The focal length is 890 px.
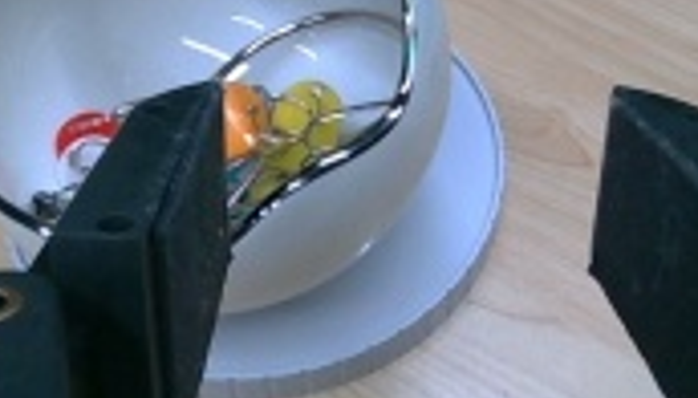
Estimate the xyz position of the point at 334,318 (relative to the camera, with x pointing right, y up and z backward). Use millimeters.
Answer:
(-4, -34, -262)

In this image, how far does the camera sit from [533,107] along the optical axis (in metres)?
0.326

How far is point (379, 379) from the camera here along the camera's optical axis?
26.6 cm

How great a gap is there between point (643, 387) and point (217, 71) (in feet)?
0.529

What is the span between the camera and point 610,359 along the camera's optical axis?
0.879 ft

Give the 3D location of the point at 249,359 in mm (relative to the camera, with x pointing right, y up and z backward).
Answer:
(-28, -45, -255)

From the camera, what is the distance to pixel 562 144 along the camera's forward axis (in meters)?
0.315

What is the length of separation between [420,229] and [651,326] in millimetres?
185

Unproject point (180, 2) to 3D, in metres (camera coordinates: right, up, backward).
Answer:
(-0.055, 0.065, -0.284)

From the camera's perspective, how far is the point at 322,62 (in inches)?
10.77

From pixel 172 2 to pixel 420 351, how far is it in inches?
5.34

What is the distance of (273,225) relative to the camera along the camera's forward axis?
202 millimetres

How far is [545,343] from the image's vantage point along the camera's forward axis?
0.272m

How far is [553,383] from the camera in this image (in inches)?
10.40

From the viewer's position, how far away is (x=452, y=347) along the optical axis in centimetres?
27.1
